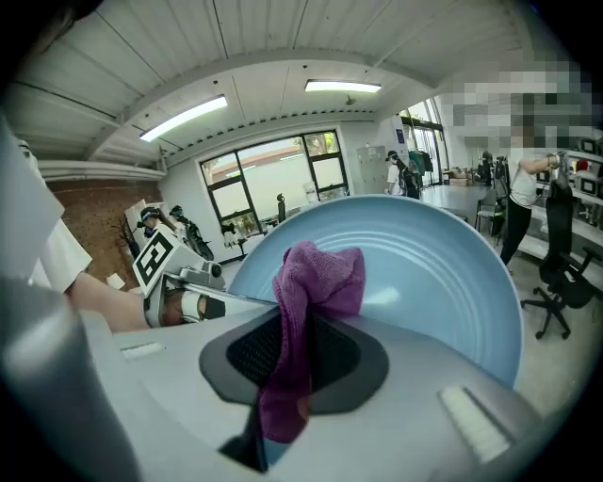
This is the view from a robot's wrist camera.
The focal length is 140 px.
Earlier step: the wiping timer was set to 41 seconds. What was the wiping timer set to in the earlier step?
The wiping timer was set to 41 seconds.
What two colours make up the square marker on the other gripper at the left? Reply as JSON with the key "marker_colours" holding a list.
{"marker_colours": ["black", "white"]}
Camera-to-pixel (311,145) range? Give it in metres.
3.18 meters
Compute the norm of the vector from pixel (285,164) to the purple cloth at (320,273). Give it in metres.
3.65 meters
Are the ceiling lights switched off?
No, the ceiling lights are on.
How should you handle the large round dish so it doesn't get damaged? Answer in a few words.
Hold it steady and wipe gently.
